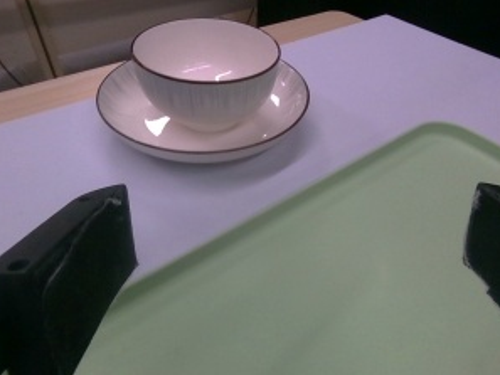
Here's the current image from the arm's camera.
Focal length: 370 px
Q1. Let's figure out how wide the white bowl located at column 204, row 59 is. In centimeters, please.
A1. Approx. 9.6 cm.

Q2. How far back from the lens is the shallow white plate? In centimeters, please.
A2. Approx. 31.9 cm.

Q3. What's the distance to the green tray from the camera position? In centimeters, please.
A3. Approx. 21.3 cm.

